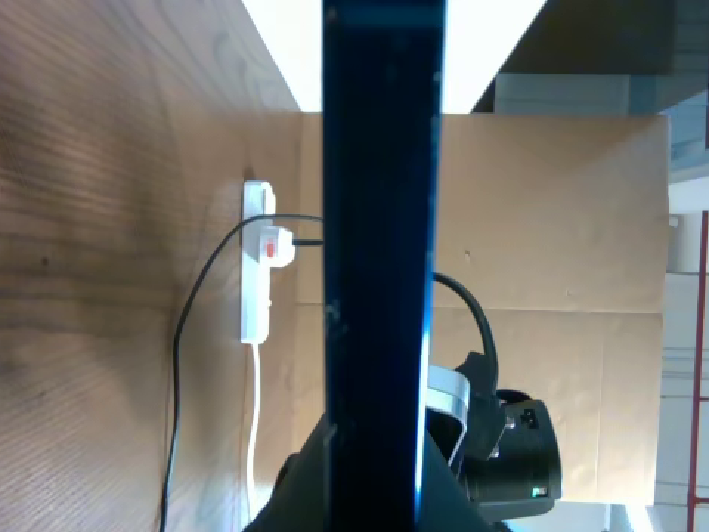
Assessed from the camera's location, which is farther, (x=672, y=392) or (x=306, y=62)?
(x=672, y=392)

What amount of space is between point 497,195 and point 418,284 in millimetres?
976

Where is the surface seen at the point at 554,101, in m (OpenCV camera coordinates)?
(1.187, -0.976, 2.786)

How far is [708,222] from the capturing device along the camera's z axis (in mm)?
2769

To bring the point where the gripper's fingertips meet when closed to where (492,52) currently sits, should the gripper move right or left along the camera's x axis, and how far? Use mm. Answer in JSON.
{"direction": "right", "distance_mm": 203}

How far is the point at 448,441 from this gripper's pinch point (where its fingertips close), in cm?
9.2

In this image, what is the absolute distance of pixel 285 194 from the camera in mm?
883

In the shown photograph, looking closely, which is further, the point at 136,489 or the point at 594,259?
the point at 594,259

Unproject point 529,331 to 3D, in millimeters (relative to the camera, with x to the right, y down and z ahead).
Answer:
(366, 137, 987)

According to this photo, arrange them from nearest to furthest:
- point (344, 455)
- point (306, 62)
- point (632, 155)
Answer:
1. point (344, 455)
2. point (306, 62)
3. point (632, 155)

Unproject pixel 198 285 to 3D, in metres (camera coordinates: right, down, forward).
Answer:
(-0.147, 0.019, 0.461)

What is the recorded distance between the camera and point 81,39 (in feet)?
0.898

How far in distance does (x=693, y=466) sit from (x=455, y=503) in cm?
375.6

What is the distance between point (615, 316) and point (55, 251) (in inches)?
39.38

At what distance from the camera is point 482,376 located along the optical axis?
0.198 meters

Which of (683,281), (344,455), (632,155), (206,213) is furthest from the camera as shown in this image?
(683,281)

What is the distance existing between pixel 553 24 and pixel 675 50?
94.1 centimetres

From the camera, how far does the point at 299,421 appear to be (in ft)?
3.448

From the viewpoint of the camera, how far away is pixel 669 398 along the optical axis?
291.4 centimetres

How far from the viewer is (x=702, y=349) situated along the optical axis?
2.868 meters

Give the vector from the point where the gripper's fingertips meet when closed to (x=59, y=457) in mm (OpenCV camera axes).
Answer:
(-164, 71, 172)

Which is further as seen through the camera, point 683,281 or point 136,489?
point 683,281

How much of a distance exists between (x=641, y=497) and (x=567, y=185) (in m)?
0.675

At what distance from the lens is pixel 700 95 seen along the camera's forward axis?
2729 mm

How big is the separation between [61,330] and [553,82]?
306.7 cm

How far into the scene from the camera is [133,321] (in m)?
0.345

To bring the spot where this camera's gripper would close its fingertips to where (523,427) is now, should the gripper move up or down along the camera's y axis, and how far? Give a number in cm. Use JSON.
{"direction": "down", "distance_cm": 5.8}
